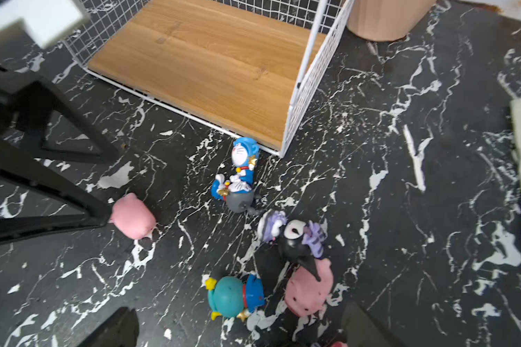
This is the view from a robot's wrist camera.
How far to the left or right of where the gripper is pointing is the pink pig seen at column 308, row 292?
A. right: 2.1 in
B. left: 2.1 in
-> A.
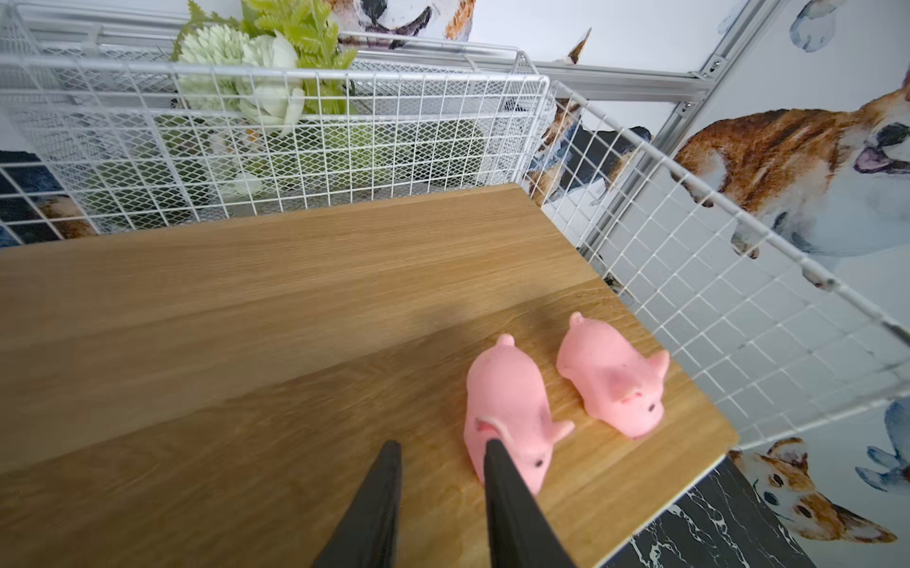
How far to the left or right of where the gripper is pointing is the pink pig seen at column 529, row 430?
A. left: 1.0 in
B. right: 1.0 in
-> B.
